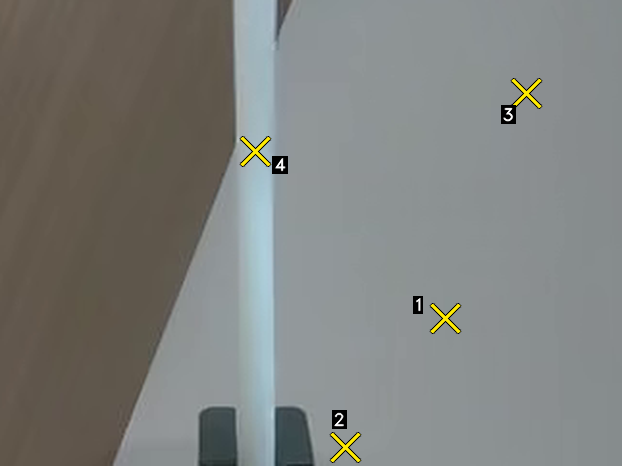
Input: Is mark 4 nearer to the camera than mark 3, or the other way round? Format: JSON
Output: {"answer": "mark 4"}
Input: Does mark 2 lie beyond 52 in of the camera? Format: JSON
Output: {"answer": false}
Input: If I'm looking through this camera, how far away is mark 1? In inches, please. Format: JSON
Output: {"answer_in": 23.0}
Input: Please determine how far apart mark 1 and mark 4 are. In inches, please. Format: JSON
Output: {"answer_in": 18.0}
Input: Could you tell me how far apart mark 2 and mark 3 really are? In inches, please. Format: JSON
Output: {"answer_in": 12.0}
